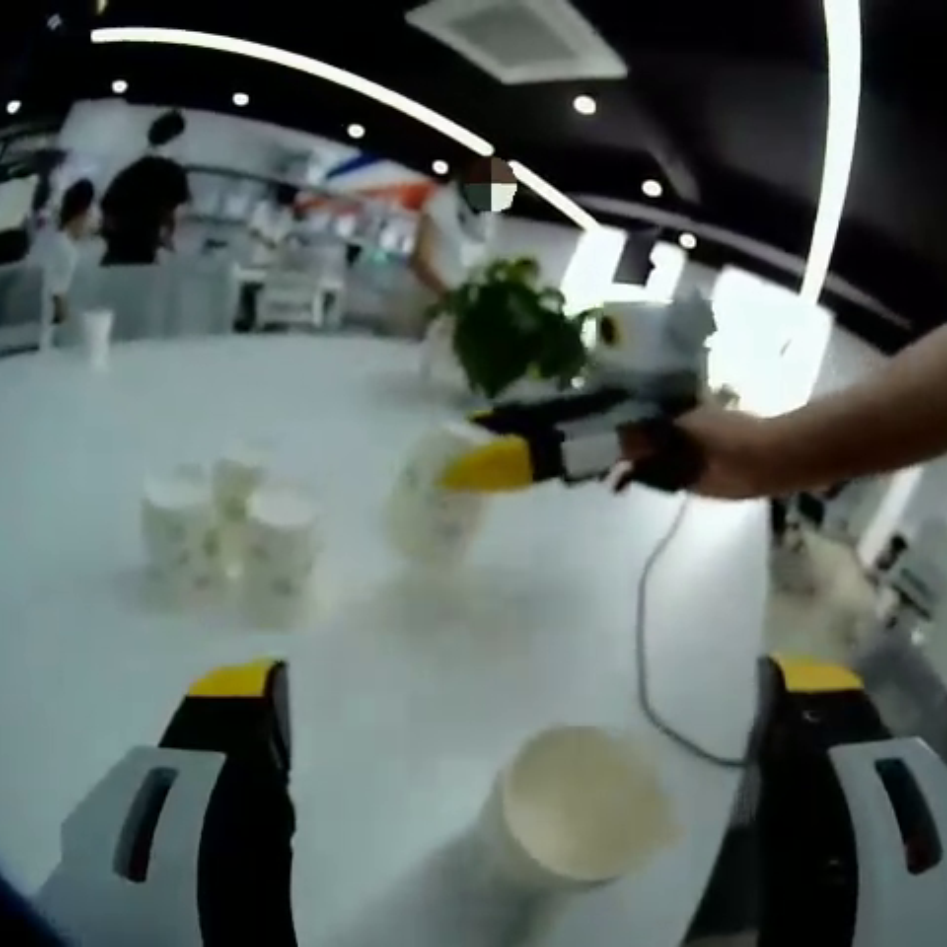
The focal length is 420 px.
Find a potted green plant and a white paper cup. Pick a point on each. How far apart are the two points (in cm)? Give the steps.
Potted green plant: pixel (515, 334), depth ≈ 69.3 cm
White paper cup: pixel (433, 521), depth ≈ 24.6 cm
Offset across the image ≈ 28.7 cm
Depth offset = 69.3 - 24.6 = 44.7 cm
Total distance = √(offset across the image² + depth offset²) = √(28.7² + 44.7²) = 53.1 cm
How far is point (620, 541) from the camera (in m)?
0.533
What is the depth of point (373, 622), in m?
0.287
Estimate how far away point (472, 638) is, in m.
0.308
